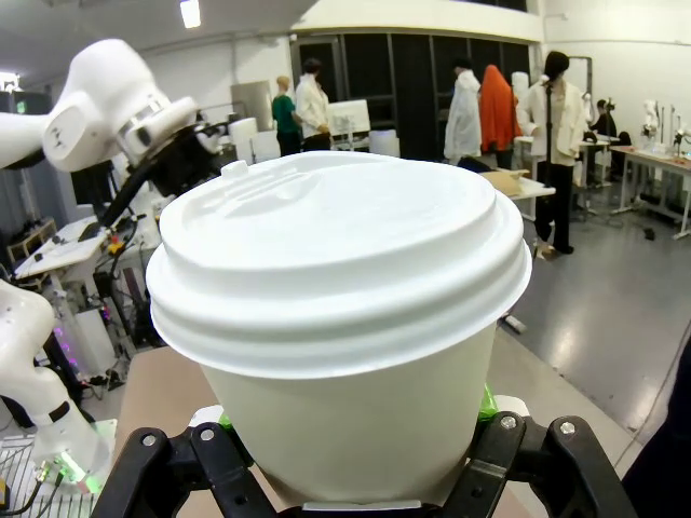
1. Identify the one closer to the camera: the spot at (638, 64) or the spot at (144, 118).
The spot at (144, 118)
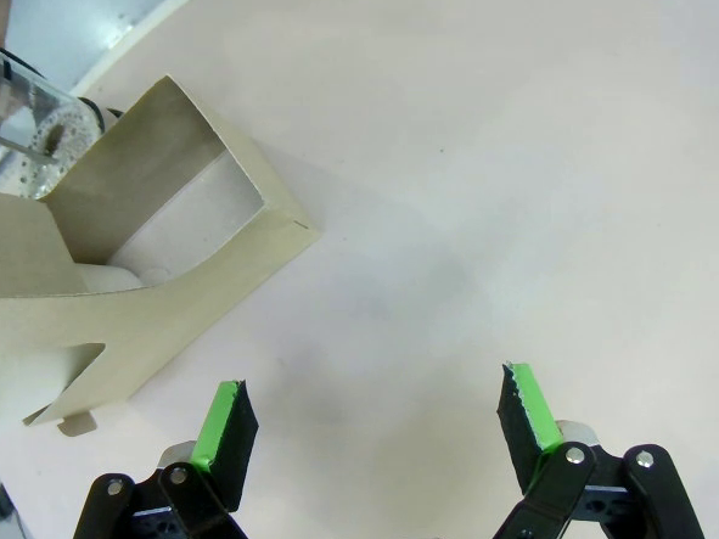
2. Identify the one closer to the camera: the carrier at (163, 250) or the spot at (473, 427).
The spot at (473, 427)
